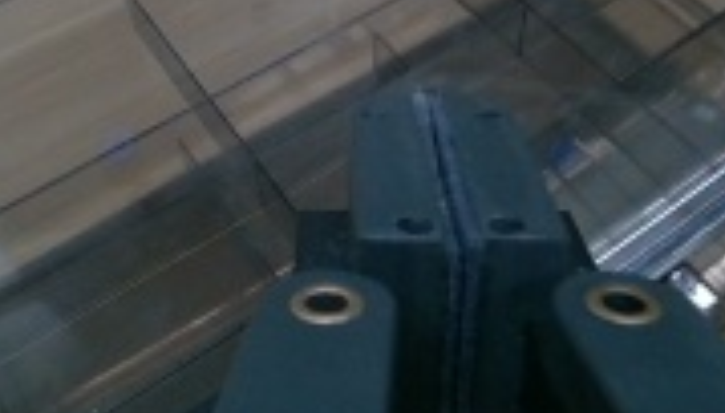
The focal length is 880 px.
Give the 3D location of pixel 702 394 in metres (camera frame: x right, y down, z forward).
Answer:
(0.023, 0.013, 0.063)

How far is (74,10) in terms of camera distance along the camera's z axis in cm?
19.7

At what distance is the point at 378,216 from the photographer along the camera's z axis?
85mm

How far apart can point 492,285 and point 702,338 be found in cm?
1.9

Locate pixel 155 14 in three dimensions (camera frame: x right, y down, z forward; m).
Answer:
(-0.050, -0.047, 0.209)

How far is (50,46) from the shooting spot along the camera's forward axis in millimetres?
199

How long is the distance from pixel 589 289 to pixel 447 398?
0.74 inches

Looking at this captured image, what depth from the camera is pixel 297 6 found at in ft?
0.760

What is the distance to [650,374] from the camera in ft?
0.215

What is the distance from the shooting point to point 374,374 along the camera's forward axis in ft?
0.216

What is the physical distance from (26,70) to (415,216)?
0.471 ft

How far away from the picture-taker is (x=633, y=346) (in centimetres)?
6.9

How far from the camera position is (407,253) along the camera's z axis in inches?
3.22

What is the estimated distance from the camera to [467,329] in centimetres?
8.4

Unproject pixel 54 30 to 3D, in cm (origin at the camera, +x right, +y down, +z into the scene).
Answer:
(-7.1, -4.0, 19.7)
